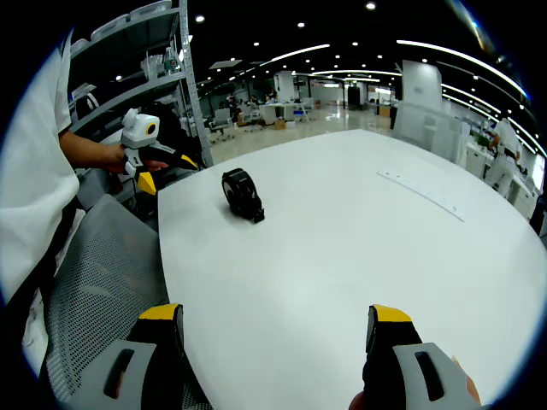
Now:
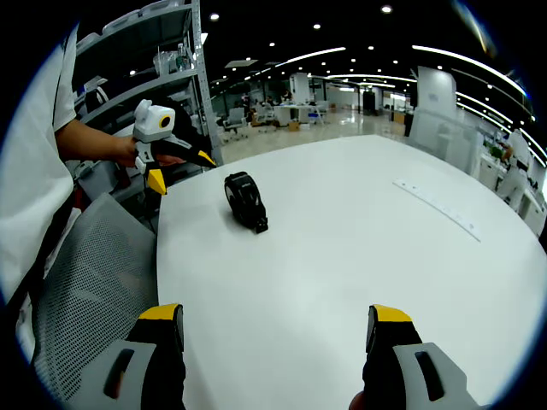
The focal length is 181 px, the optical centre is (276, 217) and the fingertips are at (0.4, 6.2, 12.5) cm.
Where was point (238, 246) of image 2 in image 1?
[236, 239]
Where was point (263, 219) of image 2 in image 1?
[260, 210]
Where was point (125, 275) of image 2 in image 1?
[131, 271]
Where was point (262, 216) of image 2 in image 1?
[259, 208]
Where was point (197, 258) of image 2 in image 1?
[197, 252]
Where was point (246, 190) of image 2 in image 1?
[243, 184]
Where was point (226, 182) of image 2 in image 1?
[224, 178]
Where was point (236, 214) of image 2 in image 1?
[234, 208]
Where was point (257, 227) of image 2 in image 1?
[255, 218]
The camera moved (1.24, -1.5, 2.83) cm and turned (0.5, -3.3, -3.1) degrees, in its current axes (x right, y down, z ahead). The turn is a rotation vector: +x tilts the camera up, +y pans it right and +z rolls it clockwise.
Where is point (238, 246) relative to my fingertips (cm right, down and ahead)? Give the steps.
In image 1: (236, 239)
Lens distortion: small
With the camera's turn undone = (236, 239) rotated by (-0.5, 3.3, 3.1) degrees = (246, 238)
Disparity in x = 246 - 238 = 8 px, too small to triangulate
Depth ≈ 28.1 cm
Right of the camera ≈ -6.0 cm
Down from the camera ≈ 4.7 cm
From the fingertips = (right, down, depth) - fingertips = (-6.0, 4.7, 28.1) - (0.4, 6.2, 12.5) = (-6.4, -1.5, 15.6) cm
Between the fingers? no
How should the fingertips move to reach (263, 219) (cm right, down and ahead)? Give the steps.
In image 1: (260, 210)
Lens distortion: small
With the camera's turn undone = (260, 210) rotated by (-0.5, 3.3, 3.1) degrees = (271, 211)
Disparity in x = 271 - 263 = 8 px, too small to triangulate
Depth ≈ 30.9 cm
Right of the camera = (x - centre x) · depth / focal length = (263 - 276) · 30.9 / 181 = -2.2 cm
Down from the camera = (y - centre y) · depth / focal length = (219 - 217) · 30.9 / 181 = 0.3 cm
From the fingertips = (right, down, depth) - fingertips = (-2.2, 0.3, 30.9) - (0.4, 6.2, 12.5) = (-2.6, -5.9, 18.4) cm
Between the fingers? no
